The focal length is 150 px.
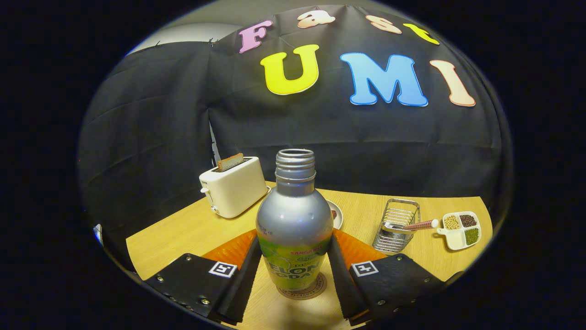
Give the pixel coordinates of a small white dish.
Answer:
(336,213)

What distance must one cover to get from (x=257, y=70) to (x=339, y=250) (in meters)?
0.916

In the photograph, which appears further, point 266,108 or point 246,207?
point 266,108

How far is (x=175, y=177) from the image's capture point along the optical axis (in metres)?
0.766

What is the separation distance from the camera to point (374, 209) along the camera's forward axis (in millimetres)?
349

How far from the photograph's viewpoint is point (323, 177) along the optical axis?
66.3 cm

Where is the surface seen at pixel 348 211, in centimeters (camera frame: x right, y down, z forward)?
(13.9, 12.4, 37.6)

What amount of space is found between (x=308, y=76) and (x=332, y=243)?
0.688 metres

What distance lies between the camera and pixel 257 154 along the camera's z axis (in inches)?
31.70

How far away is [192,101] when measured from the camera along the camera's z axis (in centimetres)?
77.6

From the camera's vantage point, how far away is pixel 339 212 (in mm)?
342

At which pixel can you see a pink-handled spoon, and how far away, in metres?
(414, 225), 0.150 metres

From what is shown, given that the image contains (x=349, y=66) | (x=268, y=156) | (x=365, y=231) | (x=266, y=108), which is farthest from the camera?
(x=268, y=156)

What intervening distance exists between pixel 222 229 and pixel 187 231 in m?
0.148

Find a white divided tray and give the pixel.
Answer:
(460, 230)

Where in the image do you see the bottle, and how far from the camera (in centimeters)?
(294, 229), 9.2 centimeters

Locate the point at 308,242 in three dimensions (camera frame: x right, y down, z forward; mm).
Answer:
(8, 57, 94)

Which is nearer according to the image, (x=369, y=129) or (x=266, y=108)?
(x=369, y=129)

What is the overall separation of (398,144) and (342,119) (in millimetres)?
246

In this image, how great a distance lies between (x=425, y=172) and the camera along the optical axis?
432mm

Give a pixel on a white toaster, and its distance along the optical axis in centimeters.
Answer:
(234, 191), 43.6 centimeters

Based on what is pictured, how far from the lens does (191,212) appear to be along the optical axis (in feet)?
1.538

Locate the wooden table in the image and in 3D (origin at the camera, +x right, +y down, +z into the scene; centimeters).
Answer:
(183,233), at (-36.7, 23.3, 33.7)
